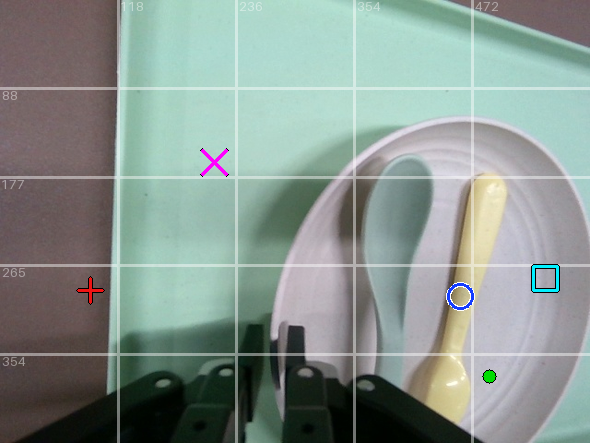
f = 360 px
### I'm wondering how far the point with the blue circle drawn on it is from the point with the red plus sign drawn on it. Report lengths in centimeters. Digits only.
18.4

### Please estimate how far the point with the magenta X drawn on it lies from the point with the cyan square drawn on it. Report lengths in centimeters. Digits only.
20.9

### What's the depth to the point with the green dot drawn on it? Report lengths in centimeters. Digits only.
21.8

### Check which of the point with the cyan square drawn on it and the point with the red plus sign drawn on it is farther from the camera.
point with the cyan square drawn on it

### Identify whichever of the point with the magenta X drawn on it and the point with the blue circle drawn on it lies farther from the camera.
point with the blue circle drawn on it

